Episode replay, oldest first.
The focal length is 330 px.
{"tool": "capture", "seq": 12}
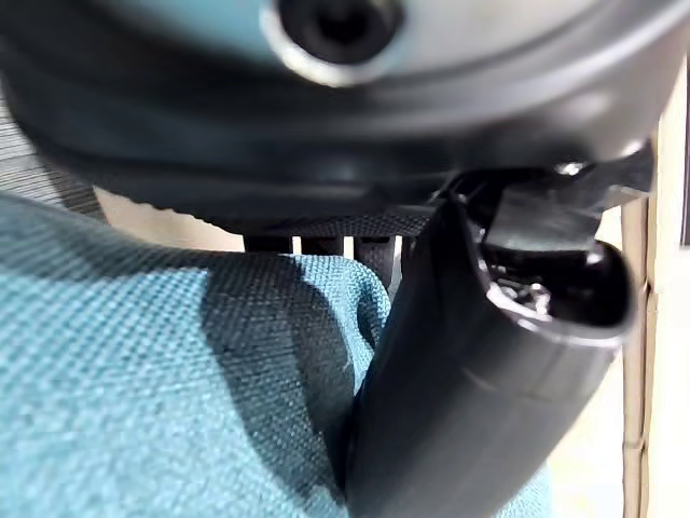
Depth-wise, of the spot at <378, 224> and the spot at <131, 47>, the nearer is the spot at <131, 47>.
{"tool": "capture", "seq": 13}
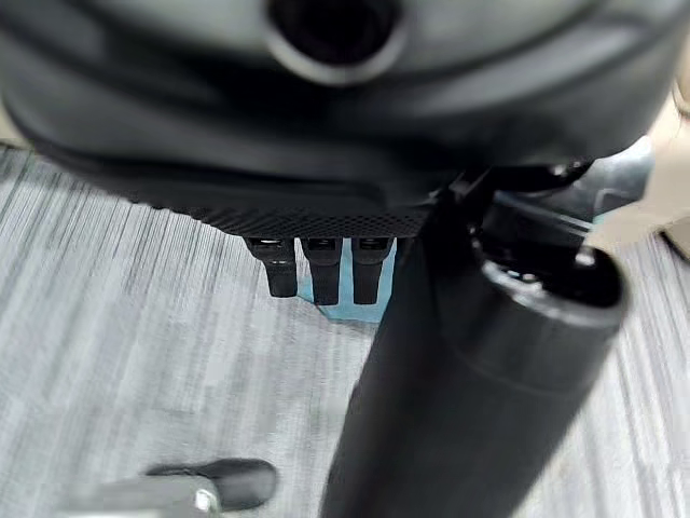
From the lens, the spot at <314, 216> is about 79 mm away.
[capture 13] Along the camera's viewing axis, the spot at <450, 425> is 79 mm out.
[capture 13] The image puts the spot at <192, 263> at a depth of 695 mm.
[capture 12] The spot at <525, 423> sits 66 mm from the camera.
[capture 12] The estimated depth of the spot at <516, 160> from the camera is 60 mm.
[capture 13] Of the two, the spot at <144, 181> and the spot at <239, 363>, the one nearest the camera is the spot at <144, 181>.
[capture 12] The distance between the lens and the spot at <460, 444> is 71 mm.
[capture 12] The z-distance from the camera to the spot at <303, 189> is 64 mm.
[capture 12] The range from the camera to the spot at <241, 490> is 63 mm.
